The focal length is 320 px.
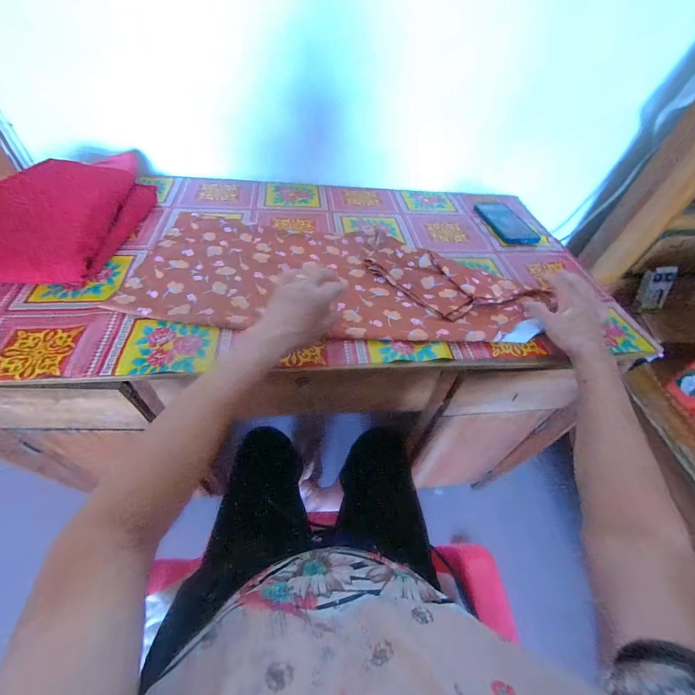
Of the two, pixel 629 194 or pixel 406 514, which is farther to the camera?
pixel 629 194

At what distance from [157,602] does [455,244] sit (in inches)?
31.28

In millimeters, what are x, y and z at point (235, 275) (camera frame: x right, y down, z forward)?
(-184, -119, 528)

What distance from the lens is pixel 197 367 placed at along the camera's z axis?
0.411m

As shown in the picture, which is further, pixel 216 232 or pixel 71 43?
pixel 71 43

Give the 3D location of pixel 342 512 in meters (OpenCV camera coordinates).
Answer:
(-0.010, 0.311, 0.607)

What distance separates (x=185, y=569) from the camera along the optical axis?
526 millimetres

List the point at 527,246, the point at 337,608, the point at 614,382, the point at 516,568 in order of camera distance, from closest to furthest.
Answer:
the point at 337,608 < the point at 614,382 < the point at 527,246 < the point at 516,568

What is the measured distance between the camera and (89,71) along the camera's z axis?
1.251 m

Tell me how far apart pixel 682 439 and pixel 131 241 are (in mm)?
1201

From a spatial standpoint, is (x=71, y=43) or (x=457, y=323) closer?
(x=457, y=323)

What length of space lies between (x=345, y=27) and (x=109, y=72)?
3.147 ft

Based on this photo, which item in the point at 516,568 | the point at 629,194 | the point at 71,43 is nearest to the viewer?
the point at 629,194

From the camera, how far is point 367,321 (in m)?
0.483

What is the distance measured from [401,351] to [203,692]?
1.197ft

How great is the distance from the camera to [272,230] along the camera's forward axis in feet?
2.067

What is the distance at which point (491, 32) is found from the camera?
107.9cm

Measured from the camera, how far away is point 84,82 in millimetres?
1255

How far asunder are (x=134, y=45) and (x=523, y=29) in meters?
1.419

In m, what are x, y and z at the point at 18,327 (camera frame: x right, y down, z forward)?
(-0.443, -0.026, 0.434)

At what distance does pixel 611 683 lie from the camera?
0.214 meters

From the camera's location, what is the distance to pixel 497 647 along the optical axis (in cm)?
27.4

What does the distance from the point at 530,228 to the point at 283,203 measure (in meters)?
0.557
